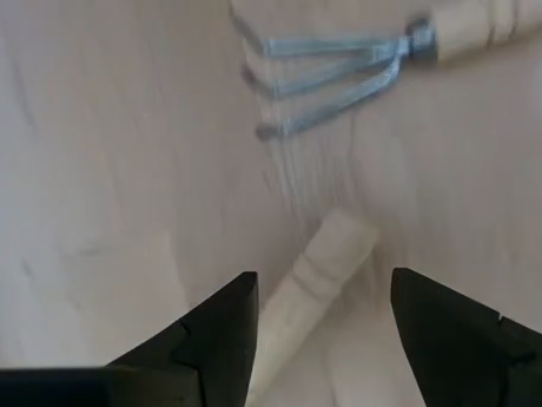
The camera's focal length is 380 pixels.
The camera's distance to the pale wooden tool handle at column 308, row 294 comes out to 14 centimeters.
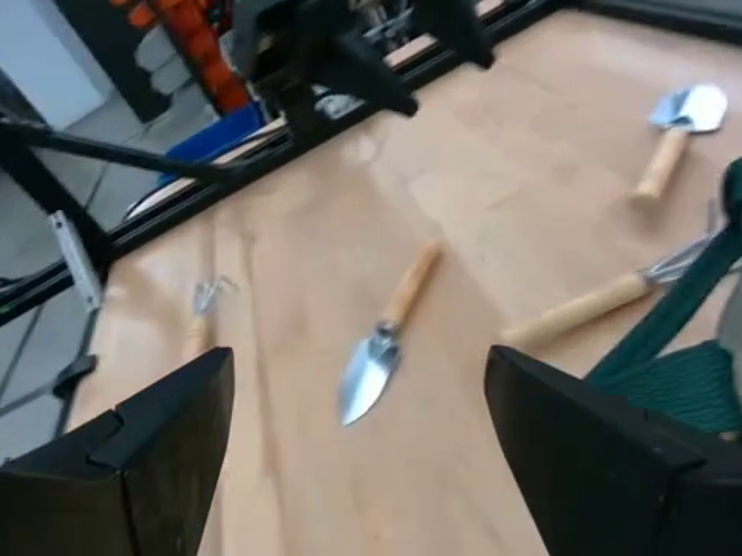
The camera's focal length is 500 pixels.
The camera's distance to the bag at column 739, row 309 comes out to 14 centimeters.
